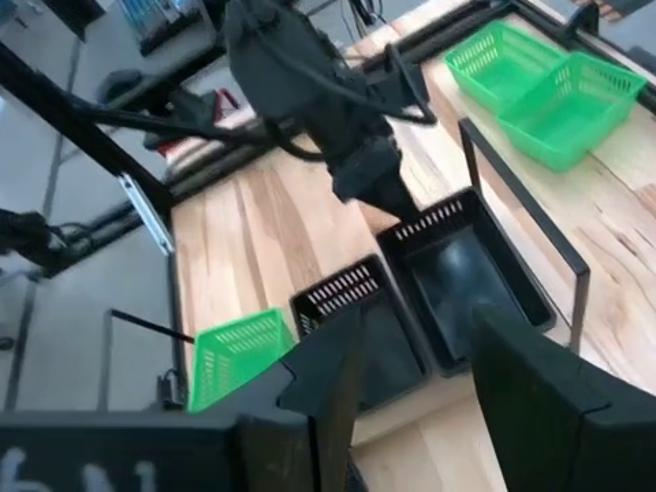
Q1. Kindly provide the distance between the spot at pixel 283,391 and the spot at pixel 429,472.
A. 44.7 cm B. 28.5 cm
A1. A

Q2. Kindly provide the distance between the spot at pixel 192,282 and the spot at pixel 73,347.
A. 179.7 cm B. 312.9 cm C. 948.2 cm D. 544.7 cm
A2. A

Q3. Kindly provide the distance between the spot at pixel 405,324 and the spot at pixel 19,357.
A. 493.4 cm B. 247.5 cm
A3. B

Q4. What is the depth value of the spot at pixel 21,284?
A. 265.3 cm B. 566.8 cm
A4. A

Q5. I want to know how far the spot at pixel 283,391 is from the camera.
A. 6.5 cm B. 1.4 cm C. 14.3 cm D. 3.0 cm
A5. A

